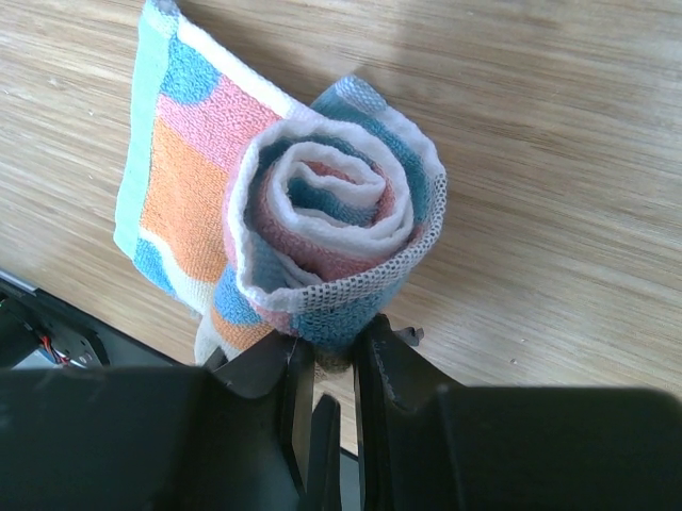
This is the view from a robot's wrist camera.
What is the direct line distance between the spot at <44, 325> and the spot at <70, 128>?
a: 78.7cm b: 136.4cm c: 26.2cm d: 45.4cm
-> c
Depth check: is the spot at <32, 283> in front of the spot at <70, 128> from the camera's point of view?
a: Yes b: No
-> b
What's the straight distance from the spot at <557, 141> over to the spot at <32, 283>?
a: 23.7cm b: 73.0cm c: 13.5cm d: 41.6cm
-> d
